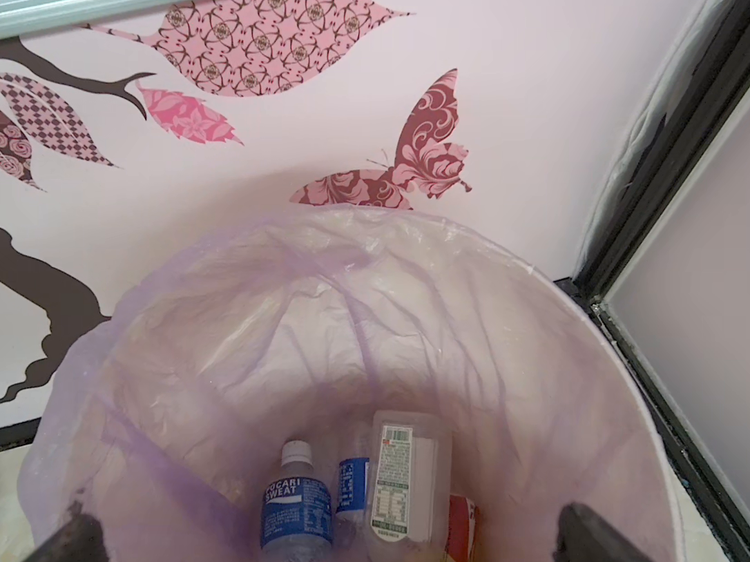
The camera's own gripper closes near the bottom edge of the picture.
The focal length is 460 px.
Q1. In 3D, how far are the fingertips from the lilac bag near 327,312? Use millimeters.
A1. Around 250 millimetres to the lilac bag near 327,312.

